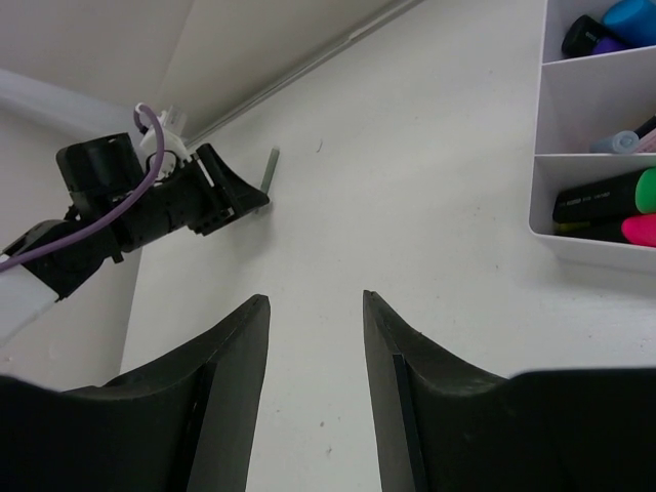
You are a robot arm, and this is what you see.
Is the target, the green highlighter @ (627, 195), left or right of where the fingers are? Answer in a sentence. The green highlighter @ (627, 195) lies to the gripper's right.
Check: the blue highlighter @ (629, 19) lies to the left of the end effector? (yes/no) no
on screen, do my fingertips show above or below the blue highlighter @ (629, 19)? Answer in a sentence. The fingertips appear below the blue highlighter @ (629, 19) in the picture.
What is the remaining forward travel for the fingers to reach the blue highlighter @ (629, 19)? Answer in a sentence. The approach-axis offset between the TCP and the blue highlighter @ (629, 19) is 168 millimetres.
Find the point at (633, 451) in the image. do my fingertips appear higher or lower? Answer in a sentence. In the image, the fingertips appear higher than the point at (633, 451).
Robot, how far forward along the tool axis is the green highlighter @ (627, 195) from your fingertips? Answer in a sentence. The green highlighter @ (627, 195) lies ahead of the gripper tips, along the gripper axis, by 89 millimetres.
